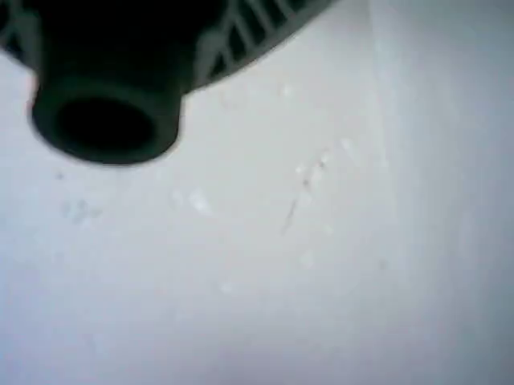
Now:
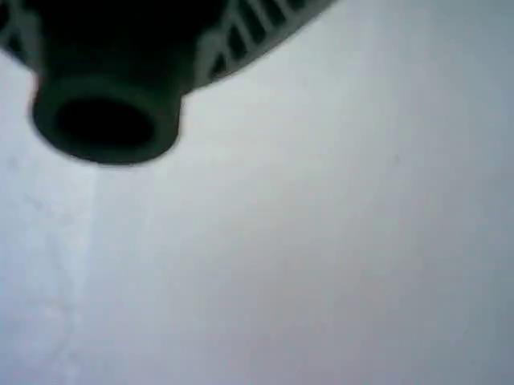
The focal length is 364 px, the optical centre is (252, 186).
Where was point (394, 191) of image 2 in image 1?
[289, 112]
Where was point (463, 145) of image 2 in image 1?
[361, 35]
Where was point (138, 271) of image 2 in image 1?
[52, 256]
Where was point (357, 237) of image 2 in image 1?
[259, 171]
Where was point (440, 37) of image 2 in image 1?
out of view
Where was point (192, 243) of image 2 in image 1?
[93, 219]
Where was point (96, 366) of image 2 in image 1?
[52, 339]
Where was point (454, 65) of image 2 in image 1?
out of view
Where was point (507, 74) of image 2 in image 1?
out of view
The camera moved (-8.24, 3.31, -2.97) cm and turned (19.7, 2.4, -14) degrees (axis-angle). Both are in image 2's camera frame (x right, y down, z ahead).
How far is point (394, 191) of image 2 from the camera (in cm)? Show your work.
Match in image 1: (289, 112)
Lens distortion: small
Corrected for the turn = (289, 112) rotated by (-19.7, -2.4, 14) degrees = (275, 247)
Parallax in x = 275 - 394 = -119 px
Pixels from centre = 275 - 252 = 23 px
Depth = (focal length · move right - pixels from centre · move ahead) / parallax = (364 · (-8.24) - 23 · (-2.97)) / (-119) = (-2999.36 - (-68.31)) / (-119) = -2931.05 / (-119) = 24.6 cm
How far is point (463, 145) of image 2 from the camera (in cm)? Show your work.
Match in image 1: (361, 35)
Lens distortion: small
Corrected for the turn = (361, 35) rotated by (-19.7, -2.4, 14) degrees = (354, 194)
Parallax in x = 354 - 463 = -109 px
Pixels from centre = 354 - 252 = 102 px
Depth = (focal length · move right - pixels from centre · move ahead) / parallax = (364 · (-8.24) - 102 · (-2.97)) / (-109) = (-2999.36 - (-302.94)) / (-109) = -2696.42 / (-109) = 24.7 cm
